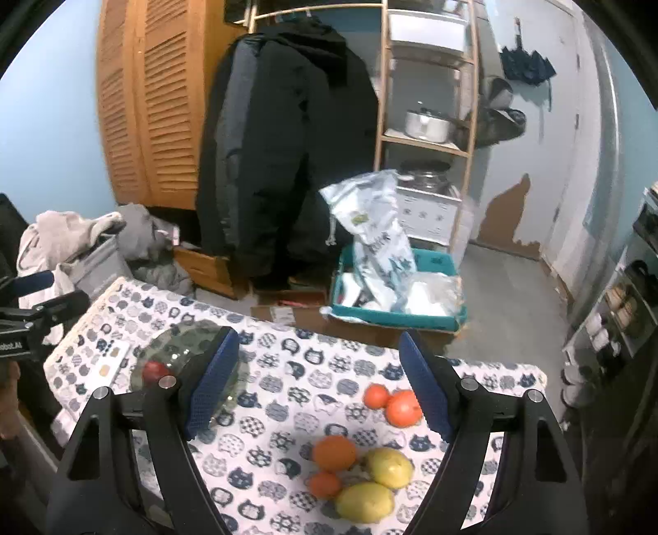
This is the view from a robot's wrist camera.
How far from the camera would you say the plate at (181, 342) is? I'd estimate 488 millimeters.
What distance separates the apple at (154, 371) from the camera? The depth is 364 millimeters.
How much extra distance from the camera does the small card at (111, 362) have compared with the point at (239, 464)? Close to 128 millimeters.
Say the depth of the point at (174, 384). About 70 millimeters.
